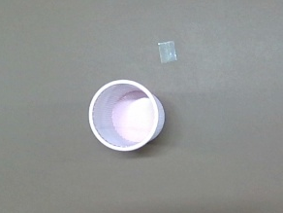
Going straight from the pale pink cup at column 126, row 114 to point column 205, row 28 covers 17.2 centimetres.
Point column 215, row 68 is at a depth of 56.2 centimetres.
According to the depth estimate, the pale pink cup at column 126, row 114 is 57.5 centimetres from the camera.
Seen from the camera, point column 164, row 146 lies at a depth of 57.0 centimetres.
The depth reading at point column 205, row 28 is 56.6 centimetres.
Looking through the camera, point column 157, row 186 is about 57.0 centimetres away.
